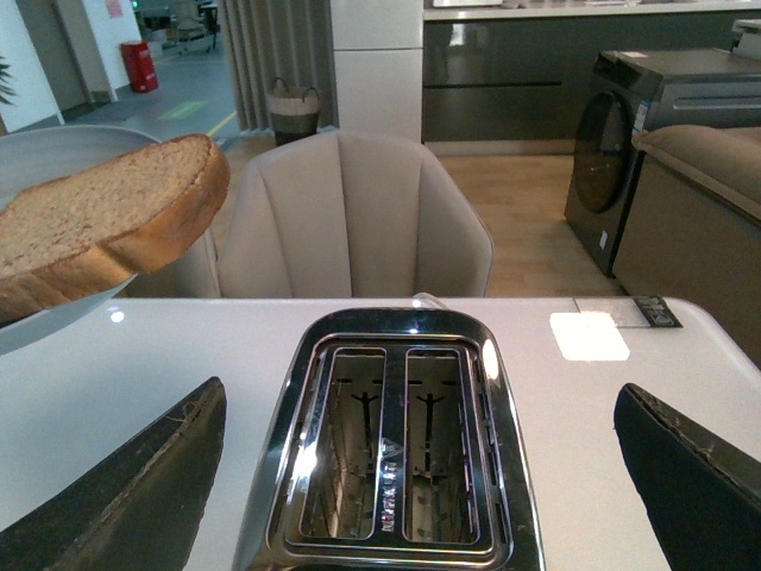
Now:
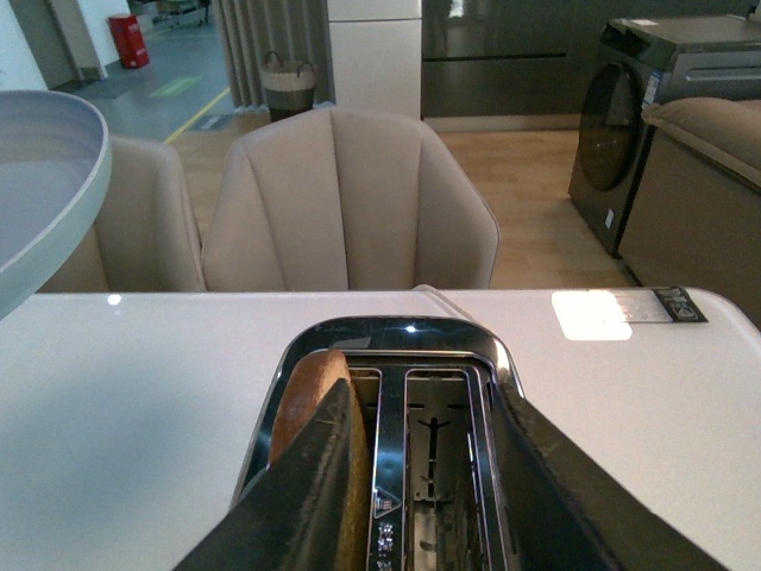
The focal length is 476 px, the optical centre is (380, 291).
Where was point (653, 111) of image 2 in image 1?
[642, 137]
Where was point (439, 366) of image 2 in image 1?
[434, 347]
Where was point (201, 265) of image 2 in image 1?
[217, 274]
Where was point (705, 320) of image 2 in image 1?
[680, 325]
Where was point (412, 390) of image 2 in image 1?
[411, 367]
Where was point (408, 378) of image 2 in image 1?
[408, 356]
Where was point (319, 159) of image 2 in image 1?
[326, 179]
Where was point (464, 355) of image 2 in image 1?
[455, 338]
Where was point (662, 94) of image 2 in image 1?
[651, 121]
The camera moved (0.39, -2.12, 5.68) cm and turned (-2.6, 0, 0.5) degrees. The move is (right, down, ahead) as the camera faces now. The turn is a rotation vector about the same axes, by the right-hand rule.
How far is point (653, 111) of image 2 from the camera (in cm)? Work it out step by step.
Match in image 1: (642, 137)
Lens distortion: small
Without the rotation = (642, 137) rotated by (2.6, 0, -0.5) degrees = (645, 110)
Disparity in x = 645 − 653 = -8 px, too small to triangulate
Depth by eye ≈ 158.8 cm
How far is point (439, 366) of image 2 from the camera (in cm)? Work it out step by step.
Match in image 1: (434, 347)
Lens distortion: small
Without the rotation = (434, 347) rotated by (2.6, 0, -0.5) degrees = (434, 325)
Disparity in y = 325 − 366 = -41 px
Pixels from centre = 325 − 291 = 34 px
Depth = (focal length × move down − pixels from centre × move ahead) / disparity = (476 × (-2.12) − 34 × 5.68) / (-41) = (-1009.12 − 193.12) / (-41) = -1202.24 / (-41) = 29.3 cm
